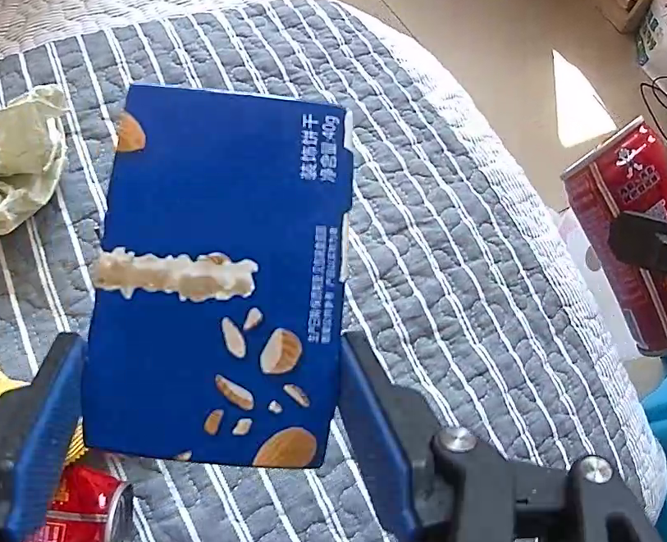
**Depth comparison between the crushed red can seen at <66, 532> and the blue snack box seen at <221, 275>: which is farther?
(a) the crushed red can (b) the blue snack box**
(a)

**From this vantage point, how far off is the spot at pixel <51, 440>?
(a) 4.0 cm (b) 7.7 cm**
(b)

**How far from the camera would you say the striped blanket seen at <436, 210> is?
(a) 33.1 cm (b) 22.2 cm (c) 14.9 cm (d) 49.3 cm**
(a)

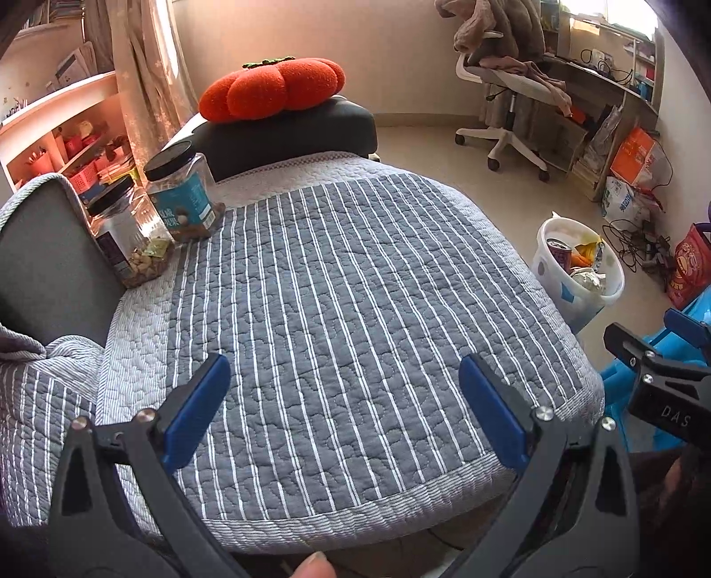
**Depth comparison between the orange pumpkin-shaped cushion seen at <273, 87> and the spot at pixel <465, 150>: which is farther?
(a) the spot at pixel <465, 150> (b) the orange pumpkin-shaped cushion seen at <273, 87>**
(a)

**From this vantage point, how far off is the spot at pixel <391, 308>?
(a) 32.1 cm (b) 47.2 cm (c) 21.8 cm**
(a)

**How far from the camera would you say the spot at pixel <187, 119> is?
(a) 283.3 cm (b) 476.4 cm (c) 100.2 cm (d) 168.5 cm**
(c)

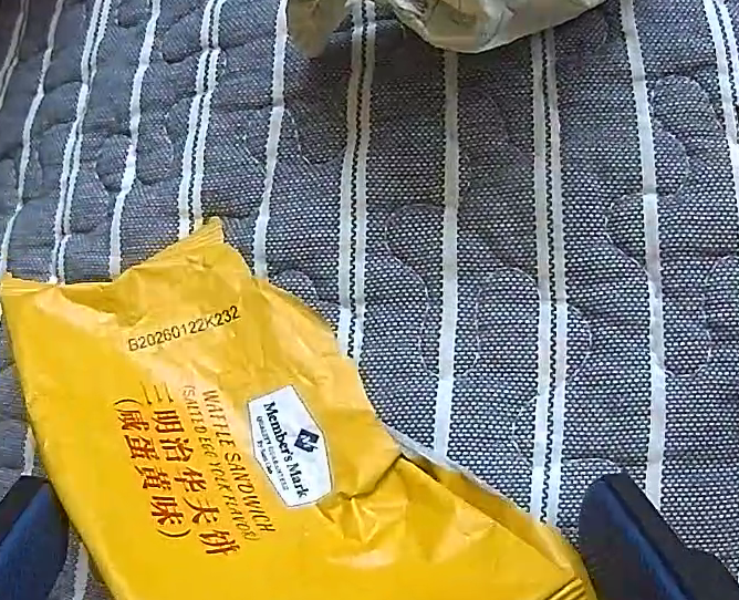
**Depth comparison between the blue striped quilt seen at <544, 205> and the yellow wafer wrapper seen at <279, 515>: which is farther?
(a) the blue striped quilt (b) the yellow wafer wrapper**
(a)

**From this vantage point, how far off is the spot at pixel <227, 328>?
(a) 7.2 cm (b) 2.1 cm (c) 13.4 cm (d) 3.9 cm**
(c)

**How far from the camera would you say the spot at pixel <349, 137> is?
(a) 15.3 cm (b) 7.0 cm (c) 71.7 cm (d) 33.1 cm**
(a)

